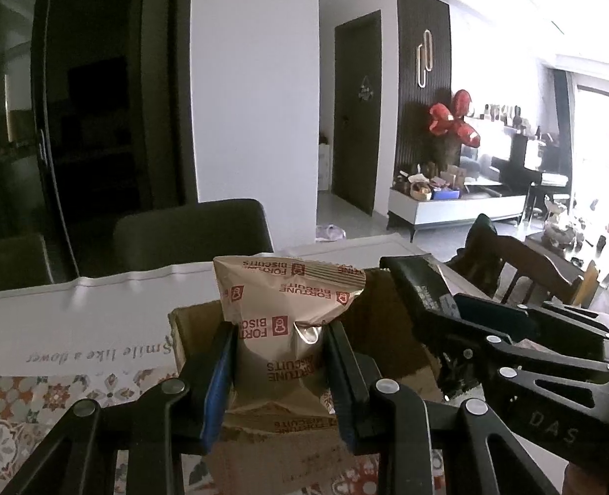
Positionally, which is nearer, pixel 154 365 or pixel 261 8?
pixel 154 365

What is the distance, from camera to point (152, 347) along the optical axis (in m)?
0.40

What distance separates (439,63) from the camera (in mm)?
2225

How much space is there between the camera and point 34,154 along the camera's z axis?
96.9cm

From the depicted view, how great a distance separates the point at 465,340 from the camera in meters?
0.12

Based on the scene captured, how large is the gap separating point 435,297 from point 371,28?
312.4 centimetres

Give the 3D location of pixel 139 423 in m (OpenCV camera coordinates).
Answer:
(-0.039, 0.043, 0.057)

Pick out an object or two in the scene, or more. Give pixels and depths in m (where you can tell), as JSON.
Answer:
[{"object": "open cardboard box", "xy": [387, 352]}, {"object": "white cloth", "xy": [51, 327], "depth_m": 0.395}]

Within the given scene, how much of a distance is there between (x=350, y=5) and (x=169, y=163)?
273.4 centimetres

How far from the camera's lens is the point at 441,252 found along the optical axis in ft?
7.44

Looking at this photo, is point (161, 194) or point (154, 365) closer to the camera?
point (154, 365)

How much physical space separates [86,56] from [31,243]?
3.496 feet

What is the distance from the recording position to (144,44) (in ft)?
3.45

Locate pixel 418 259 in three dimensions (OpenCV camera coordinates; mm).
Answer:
(70, 7, 178)

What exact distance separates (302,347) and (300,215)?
1.47 m

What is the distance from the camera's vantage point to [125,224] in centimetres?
58.3

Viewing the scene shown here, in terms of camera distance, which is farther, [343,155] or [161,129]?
[343,155]

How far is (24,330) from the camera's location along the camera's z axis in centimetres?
37.1
